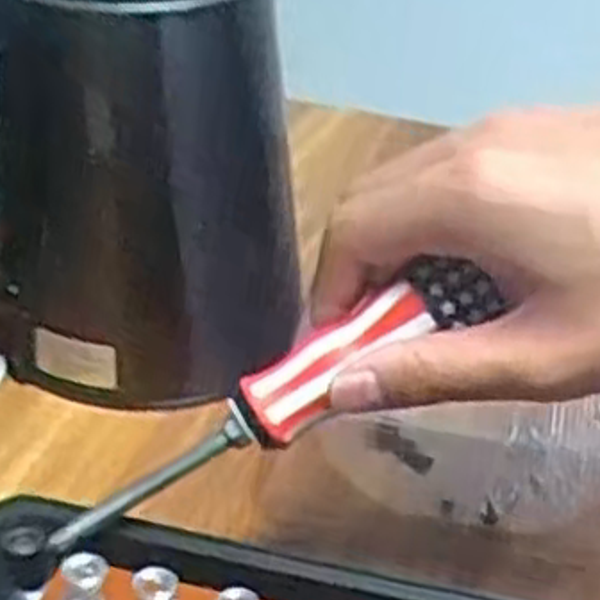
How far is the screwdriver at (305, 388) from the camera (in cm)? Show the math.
Opposite edges: (48, 544), (490, 275)
True span across the view ≈ 16.2 cm
Apparent span = √((490 - 48)² + (544 - 275)²) = 517 px
Focal length ≈ 1190 px
Distance from the camera = focal length × true span / apparent span = 1190 × 16.2 / 517 = 37.3 cm
